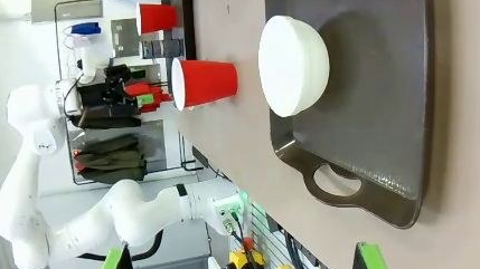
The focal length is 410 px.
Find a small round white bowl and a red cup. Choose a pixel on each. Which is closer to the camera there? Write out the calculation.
Small round white bowl: at (292, 50), depth ≈ 40.6 cm
Red cup: at (200, 82), depth ≈ 70.9 cm
Depths: 40.6 < 70.9
Closer to the camera: small round white bowl
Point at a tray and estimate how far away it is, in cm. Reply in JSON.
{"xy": [367, 131], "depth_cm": 39.2}
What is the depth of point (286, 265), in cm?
98.4
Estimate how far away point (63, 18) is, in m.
3.993
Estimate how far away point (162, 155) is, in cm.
505.9
